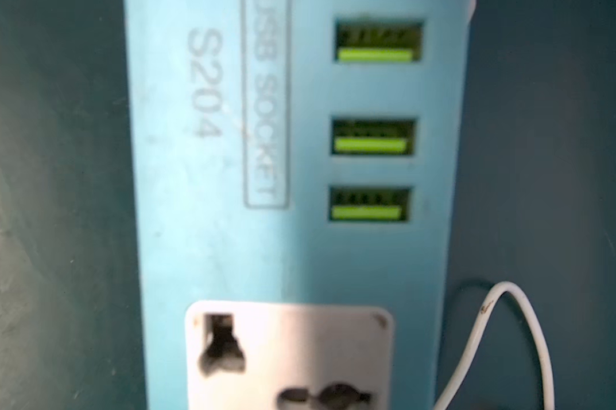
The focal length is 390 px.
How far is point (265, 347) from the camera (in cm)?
7.0
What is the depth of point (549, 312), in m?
0.320
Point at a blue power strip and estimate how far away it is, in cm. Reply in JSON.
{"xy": [298, 41], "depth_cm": 6.2}
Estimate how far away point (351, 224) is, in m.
0.068
